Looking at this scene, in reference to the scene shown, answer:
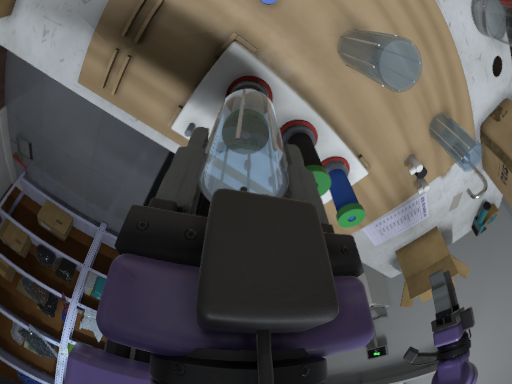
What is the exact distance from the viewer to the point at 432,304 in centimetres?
101.9

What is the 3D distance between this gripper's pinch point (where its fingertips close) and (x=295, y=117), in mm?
139

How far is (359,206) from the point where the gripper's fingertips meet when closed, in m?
0.173

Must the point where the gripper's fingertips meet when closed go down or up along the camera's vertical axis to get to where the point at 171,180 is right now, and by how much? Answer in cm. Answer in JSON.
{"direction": "down", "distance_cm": 2.6}

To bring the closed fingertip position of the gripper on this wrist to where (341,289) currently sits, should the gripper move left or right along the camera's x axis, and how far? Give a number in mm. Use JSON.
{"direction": "right", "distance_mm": 39}

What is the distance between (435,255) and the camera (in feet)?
1.628

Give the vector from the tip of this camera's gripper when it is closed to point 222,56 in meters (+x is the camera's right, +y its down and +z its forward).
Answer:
(-0.031, -0.126, 0.048)

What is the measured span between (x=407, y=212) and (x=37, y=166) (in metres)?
2.692

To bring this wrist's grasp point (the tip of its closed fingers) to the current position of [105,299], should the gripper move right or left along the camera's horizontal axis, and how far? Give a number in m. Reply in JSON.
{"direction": "left", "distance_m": 0.035}

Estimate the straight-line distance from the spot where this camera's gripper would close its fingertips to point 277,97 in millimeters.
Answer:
127

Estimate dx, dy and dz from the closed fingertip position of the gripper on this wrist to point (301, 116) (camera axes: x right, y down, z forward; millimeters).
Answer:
(69, -69, 104)

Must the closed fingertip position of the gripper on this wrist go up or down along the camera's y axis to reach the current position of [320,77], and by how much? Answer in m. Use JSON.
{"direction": "up", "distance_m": 0.124}

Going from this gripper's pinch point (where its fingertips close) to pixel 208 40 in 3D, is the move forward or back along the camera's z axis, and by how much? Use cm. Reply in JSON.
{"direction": "forward", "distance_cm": 5.1}

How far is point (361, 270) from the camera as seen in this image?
0.072 metres

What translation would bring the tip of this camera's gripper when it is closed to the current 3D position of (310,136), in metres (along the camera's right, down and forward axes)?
(0.081, -0.042, 0.108)

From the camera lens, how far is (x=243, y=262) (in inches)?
1.65

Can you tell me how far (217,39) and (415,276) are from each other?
0.826 meters

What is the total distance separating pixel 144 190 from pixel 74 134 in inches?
28.44

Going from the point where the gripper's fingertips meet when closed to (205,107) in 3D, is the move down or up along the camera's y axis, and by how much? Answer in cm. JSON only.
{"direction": "up", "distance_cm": 7.8}

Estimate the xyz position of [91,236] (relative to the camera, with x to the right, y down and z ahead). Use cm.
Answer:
(-185.6, 50.2, 178.1)
